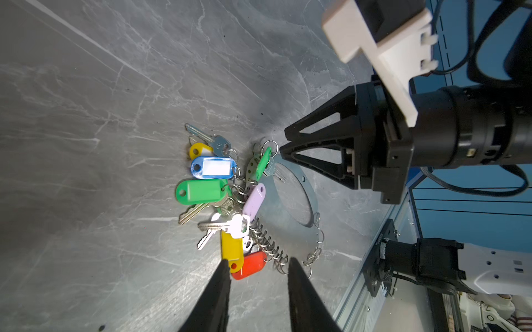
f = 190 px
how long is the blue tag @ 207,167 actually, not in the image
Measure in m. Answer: I'd guess 0.047 m.
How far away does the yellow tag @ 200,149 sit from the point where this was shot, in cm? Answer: It's 19.0 cm away.
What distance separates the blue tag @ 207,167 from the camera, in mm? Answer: Approximately 186 mm.
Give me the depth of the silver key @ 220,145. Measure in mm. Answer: Estimated at 210 mm.
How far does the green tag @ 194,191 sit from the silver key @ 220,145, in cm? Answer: Approximately 5.6 cm.
